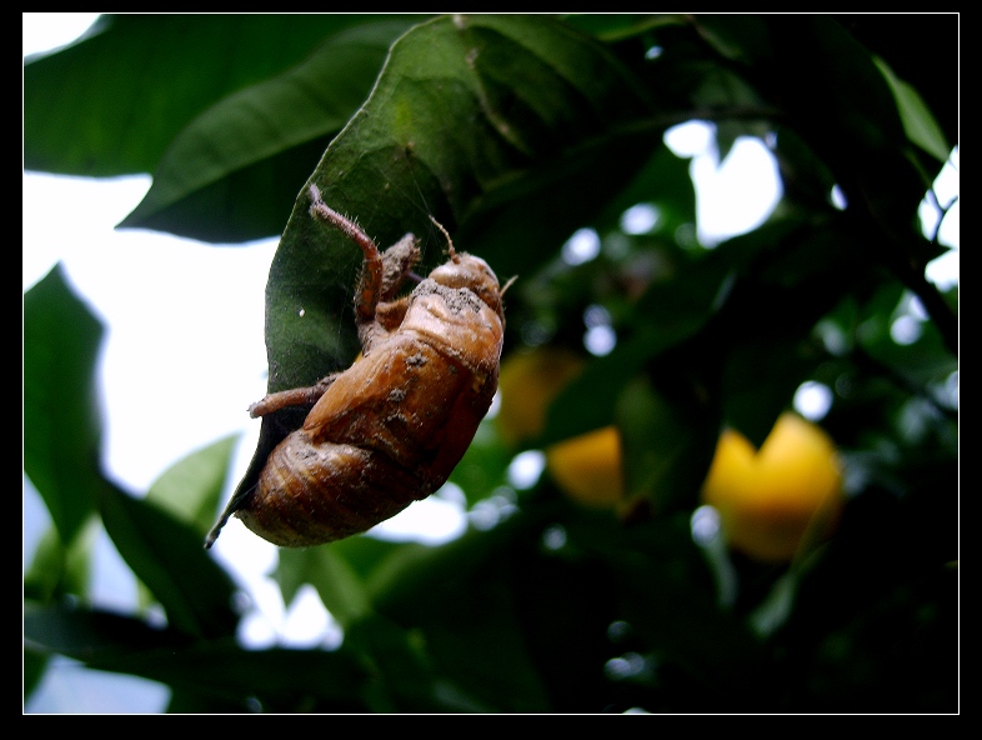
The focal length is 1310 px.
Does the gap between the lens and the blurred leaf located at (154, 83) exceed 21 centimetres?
No.
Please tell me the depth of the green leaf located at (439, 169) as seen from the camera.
The camera sees the green leaf located at (439, 169) at a depth of 12.1 centimetres.
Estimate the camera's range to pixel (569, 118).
Along the camera's viewing axis, pixel (569, 118) is 13.8 centimetres out.
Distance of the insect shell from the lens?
The camera is separated from the insect shell by 11.8 centimetres.
